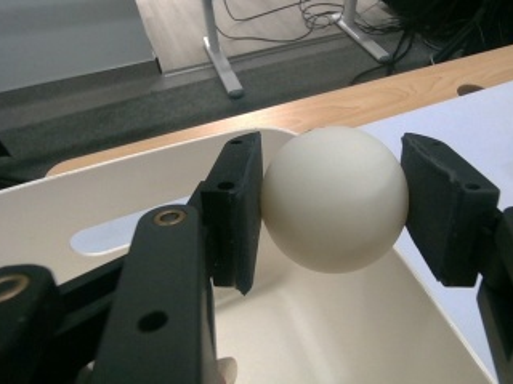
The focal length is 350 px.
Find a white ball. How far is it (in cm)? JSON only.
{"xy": [334, 202], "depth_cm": 10.1}
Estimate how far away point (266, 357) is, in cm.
24.5
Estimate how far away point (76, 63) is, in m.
1.494
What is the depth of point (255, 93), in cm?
157.1
